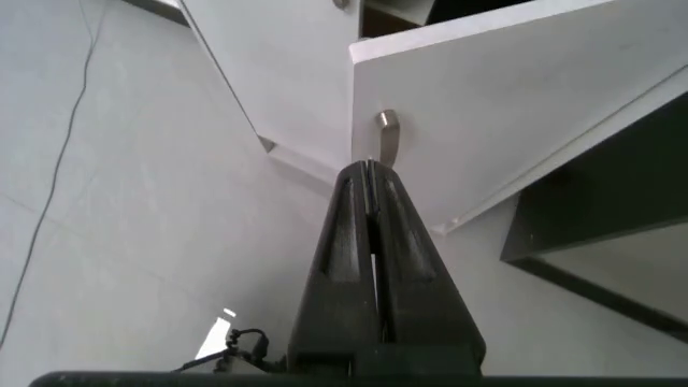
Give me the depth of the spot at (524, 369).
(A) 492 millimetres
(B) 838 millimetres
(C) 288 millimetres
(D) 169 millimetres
B
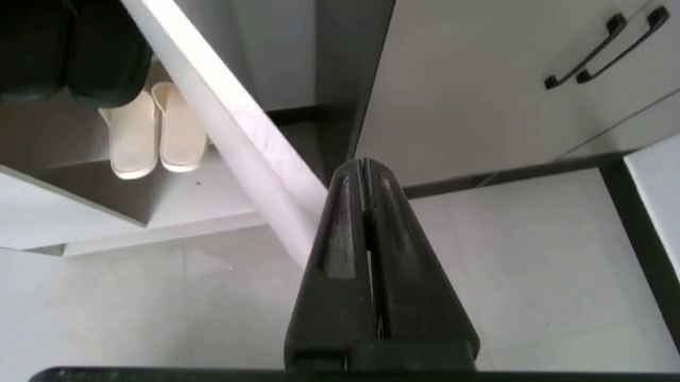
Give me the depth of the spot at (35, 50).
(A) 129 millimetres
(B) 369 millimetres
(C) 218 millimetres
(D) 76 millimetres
B
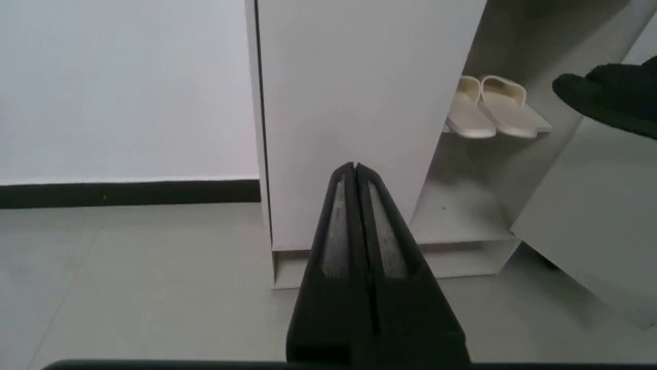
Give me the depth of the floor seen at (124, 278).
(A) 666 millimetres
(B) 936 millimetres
A
